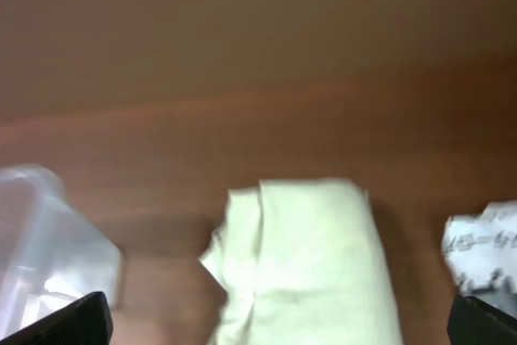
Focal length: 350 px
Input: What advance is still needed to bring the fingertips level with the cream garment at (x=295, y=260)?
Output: 16.4 centimeters
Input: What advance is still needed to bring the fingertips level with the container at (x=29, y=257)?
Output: 12.7 centimeters
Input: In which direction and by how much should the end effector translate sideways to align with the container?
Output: 18.3 centimeters to the left
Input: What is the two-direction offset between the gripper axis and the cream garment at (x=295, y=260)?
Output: 0.5 centimeters to the right and 10.8 centimeters down
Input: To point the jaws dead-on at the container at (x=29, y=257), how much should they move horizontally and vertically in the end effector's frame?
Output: 18.3 centimeters to the left and 7.9 centimeters down
